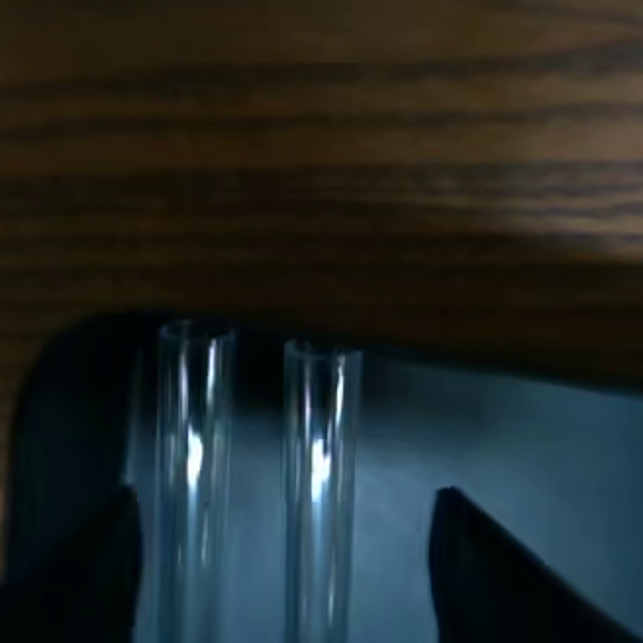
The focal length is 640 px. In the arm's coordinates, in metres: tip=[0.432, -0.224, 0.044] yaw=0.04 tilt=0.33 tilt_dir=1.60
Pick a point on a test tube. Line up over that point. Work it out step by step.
Test tube: pixel (322, 369)
Going straight down, the gripper lands at: (285, 418)
Gap right in the image ≈ 0.008 m
Gap up in the image ≈ 0.013 m
Image right, in the arm's axes = (cos(yaw), sin(yaw)) = (cos(0.04), sin(0.04)) = (0.999, 0.040)
Image up, in the arm's axes = (-sin(yaw), cos(yaw)) = (-0.040, 0.999)
Move = gap right × image right + gap up × image up = 0.008 × (0.999, 0.040) + 0.013 × (-0.040, 0.999) = (0.007, 0.013) m
New position = tip + move = (0.432, -0.224) + (0.007, 0.013) = (0.439, -0.211) m
Length of the move = √(0.007² + 0.013²) = 0.015 m
Lined up to begin with (within 0.02 m)? 0.015 < 0.02, so yes
